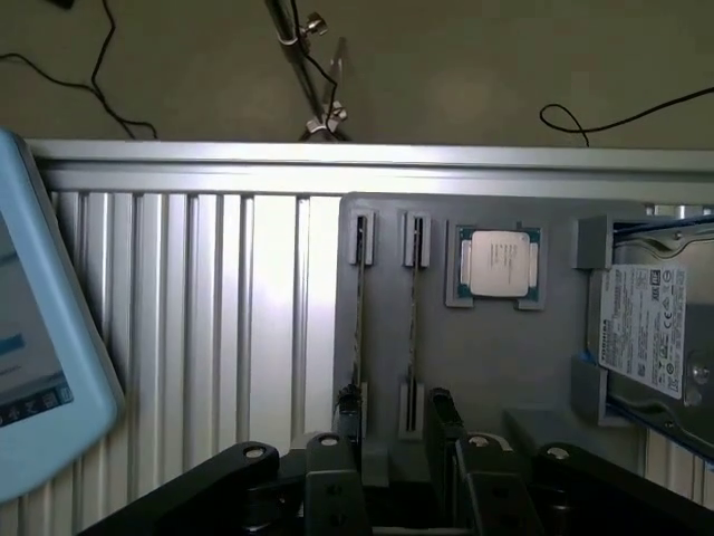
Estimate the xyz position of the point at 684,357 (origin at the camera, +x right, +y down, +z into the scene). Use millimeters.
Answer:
(147, 38, 194)

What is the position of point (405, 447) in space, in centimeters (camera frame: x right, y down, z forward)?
(3.3, 11.7, 29.4)

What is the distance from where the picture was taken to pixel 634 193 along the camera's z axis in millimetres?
298

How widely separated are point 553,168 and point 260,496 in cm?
28.5

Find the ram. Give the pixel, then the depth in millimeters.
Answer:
[414,325], 293 millimeters

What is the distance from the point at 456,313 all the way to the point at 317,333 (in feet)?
0.315

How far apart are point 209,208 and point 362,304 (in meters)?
0.127

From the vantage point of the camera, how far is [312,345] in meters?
0.305

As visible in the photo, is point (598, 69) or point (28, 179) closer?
point (28, 179)

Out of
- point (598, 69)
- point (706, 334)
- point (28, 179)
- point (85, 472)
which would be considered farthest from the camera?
point (598, 69)

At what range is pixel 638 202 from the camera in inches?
11.71

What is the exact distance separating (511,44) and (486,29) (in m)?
0.075

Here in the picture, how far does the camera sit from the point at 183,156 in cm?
30.6

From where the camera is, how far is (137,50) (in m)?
1.175

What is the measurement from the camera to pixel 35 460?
0.277m

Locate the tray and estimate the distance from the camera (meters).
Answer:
(491, 356), 0.294 meters

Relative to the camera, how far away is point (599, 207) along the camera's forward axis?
0.962 ft

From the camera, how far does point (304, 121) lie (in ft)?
3.806

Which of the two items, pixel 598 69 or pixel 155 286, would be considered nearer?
pixel 155 286
